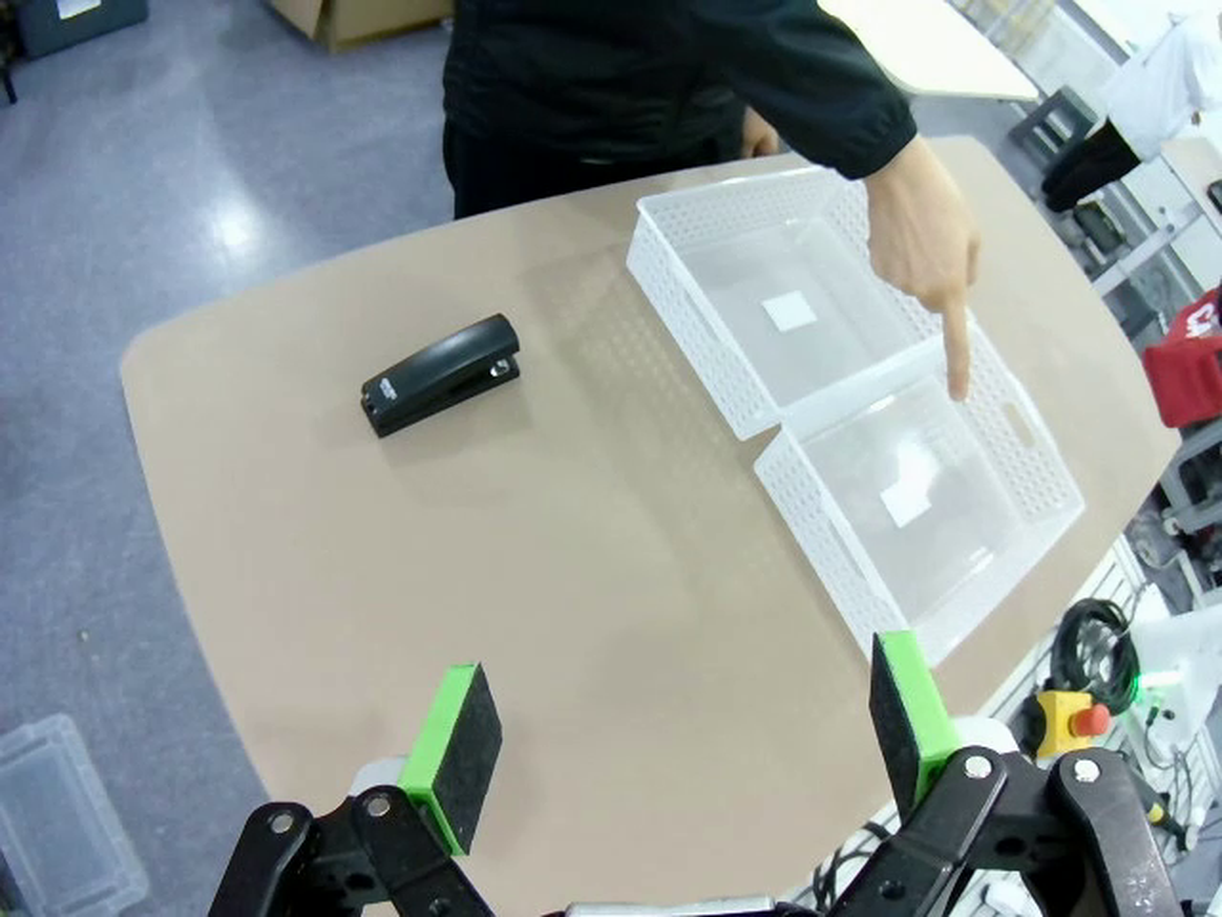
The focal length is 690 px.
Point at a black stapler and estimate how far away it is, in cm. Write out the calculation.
Location: (442, 373)
Edge pixels: (363, 411), (517, 340)
Size in pixels = sqrt((517 - 363)**2 + (411 - 340)**2) = 170 px
Physical size ~ 11.9 cm
Distance from the camera = focal length * physical size / size in pixels = 690 * 11.9 / 170 = 48.3 cm
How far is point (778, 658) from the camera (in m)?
0.501
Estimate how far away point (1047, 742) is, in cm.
65.3
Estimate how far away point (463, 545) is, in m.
0.467
